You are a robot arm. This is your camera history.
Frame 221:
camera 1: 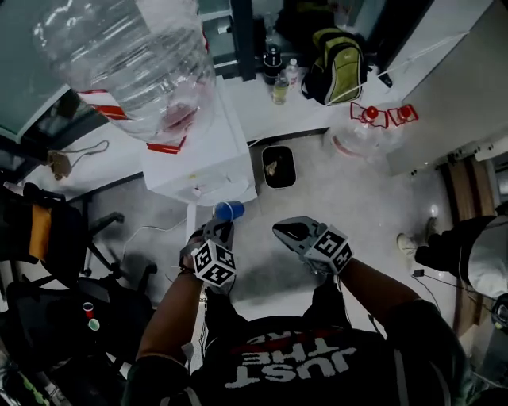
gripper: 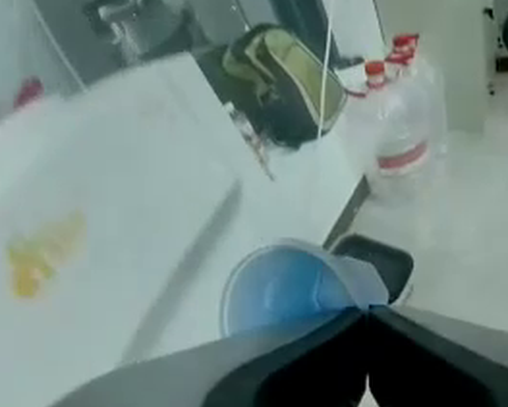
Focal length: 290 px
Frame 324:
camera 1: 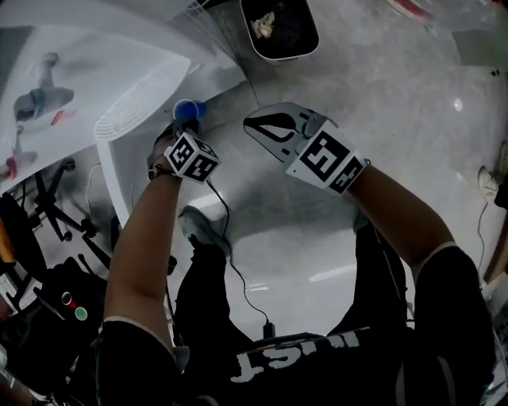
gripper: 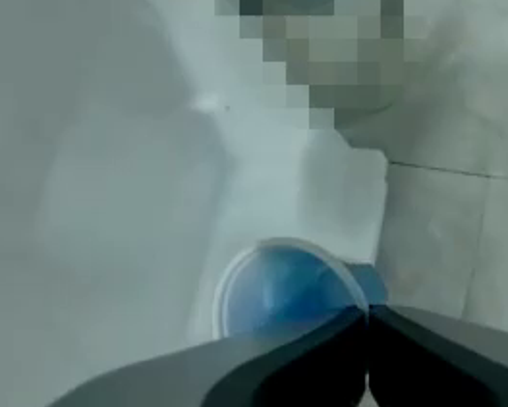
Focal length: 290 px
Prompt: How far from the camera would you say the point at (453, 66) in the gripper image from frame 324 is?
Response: 33.2 cm

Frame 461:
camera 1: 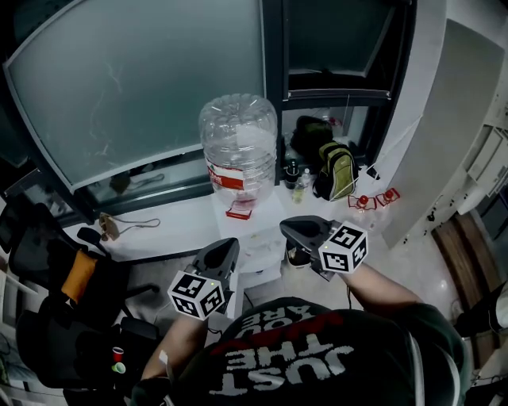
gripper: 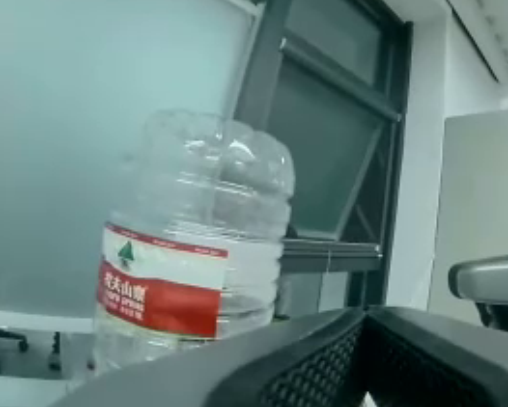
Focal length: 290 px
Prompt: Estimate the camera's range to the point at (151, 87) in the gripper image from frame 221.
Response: 18.4 cm

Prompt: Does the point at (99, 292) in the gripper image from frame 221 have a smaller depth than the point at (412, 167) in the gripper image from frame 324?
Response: Yes

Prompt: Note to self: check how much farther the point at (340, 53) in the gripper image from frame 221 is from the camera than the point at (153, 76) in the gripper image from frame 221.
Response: 102.5 cm

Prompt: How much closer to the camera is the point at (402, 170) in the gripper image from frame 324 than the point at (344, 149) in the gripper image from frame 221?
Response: 58.6 cm

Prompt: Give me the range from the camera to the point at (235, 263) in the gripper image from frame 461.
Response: 33.6 cm

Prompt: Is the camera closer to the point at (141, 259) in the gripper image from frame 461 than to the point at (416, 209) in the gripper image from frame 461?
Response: Yes

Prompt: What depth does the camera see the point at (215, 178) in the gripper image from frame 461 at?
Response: 33.3 cm

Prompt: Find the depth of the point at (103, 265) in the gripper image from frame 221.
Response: 17.7 cm

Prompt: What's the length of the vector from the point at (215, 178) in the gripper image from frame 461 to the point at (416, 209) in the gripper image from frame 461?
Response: 131.7 cm

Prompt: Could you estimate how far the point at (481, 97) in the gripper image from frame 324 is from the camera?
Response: 30.1 cm

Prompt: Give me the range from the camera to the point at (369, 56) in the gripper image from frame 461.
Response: 156.9 cm

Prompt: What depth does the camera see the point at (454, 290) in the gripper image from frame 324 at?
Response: 29.7 cm

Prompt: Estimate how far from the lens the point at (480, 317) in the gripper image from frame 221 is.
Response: 61.0 cm

